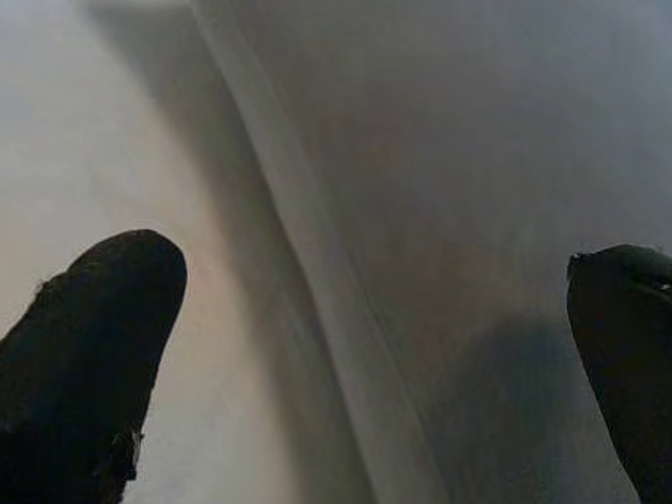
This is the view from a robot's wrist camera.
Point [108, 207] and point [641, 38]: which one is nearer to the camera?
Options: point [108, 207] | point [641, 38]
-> point [641, 38]
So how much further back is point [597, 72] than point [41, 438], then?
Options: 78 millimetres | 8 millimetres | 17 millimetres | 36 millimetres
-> 78 millimetres
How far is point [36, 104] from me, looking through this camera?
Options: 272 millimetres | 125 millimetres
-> 272 millimetres
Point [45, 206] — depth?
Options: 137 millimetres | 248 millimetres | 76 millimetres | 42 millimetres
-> 248 millimetres
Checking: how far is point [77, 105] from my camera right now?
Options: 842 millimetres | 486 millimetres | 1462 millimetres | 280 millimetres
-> 280 millimetres
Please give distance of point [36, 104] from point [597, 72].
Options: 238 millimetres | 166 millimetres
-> 238 millimetres
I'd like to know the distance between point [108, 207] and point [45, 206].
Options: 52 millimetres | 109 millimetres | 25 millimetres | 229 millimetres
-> 25 millimetres
